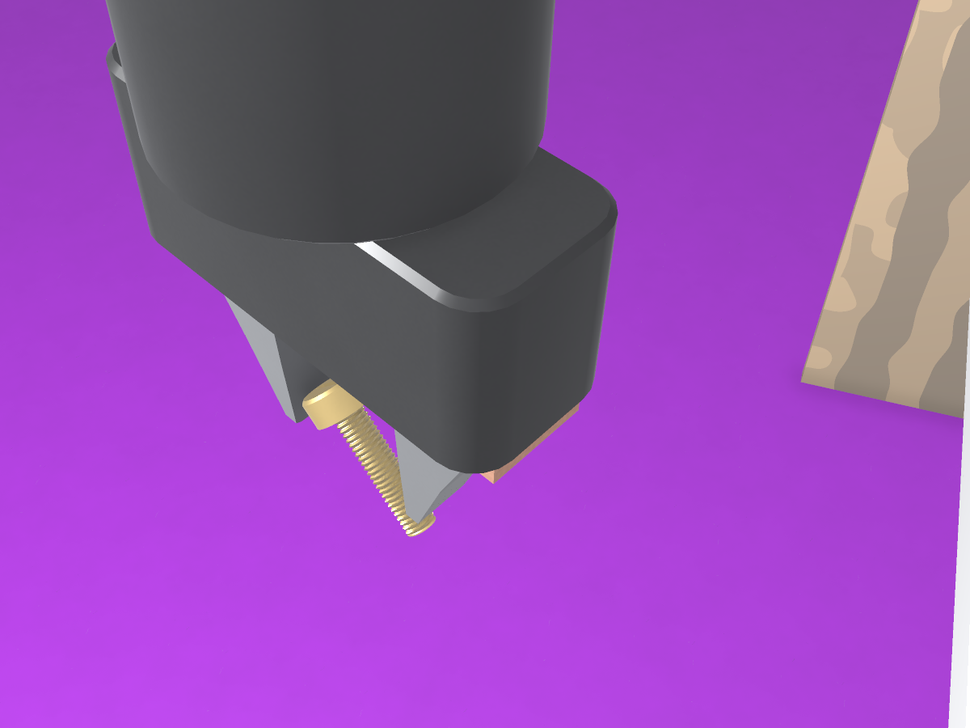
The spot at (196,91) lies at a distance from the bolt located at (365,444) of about 119mm.
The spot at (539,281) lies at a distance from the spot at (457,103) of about 29mm.
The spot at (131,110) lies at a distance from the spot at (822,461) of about 1540mm.
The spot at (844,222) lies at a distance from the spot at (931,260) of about 477mm.
